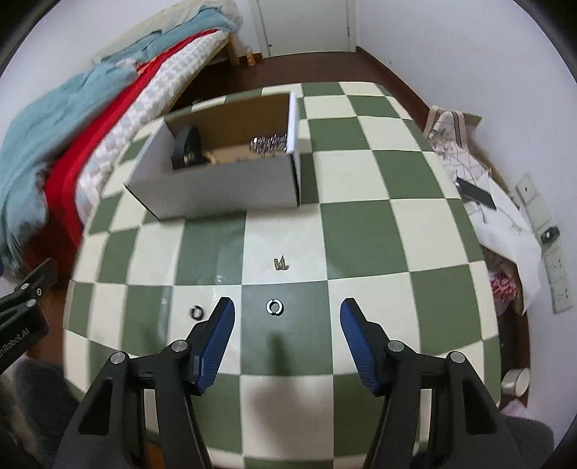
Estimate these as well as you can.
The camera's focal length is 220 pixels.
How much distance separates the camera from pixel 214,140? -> Pixel 214,140 sits about 265 mm away.
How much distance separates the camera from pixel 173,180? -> Pixel 173,180 sits about 176 mm away.
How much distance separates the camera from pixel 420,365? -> Pixel 420,365 sits about 55 mm away.
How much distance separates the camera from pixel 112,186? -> Pixel 112,186 sits about 296 mm away.
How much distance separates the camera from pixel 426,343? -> Pixel 426,343 sits about 145 mm away.
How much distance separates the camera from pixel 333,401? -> Pixel 333,401 sits about 138 mm away.
